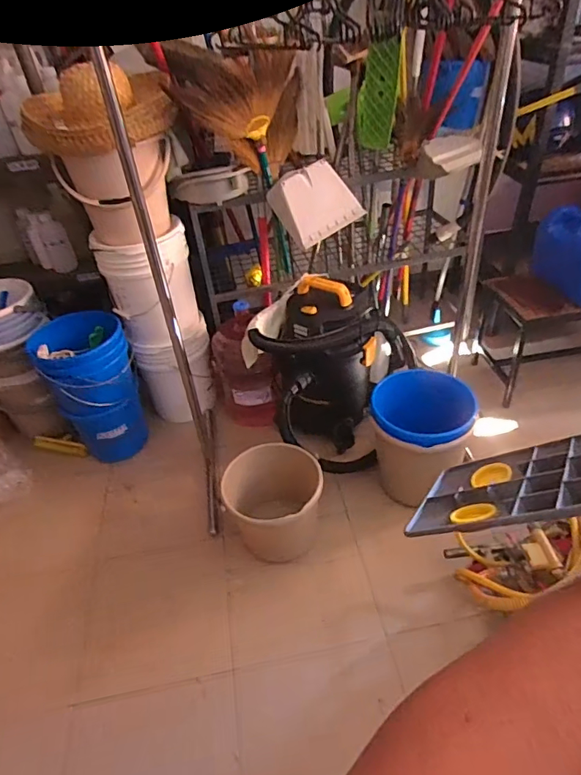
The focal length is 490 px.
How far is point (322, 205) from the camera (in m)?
1.544
